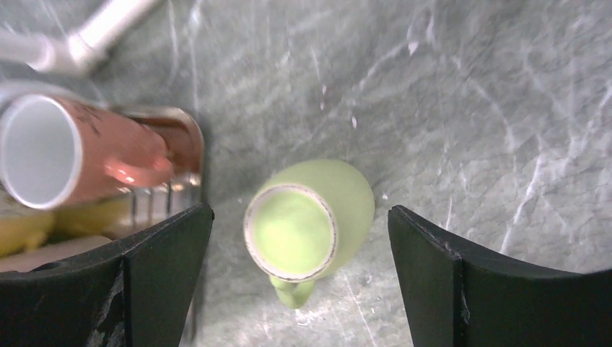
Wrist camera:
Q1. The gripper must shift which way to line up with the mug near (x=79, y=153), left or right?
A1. Left.

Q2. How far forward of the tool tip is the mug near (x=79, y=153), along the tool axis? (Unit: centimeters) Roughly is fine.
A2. 6 centimeters.

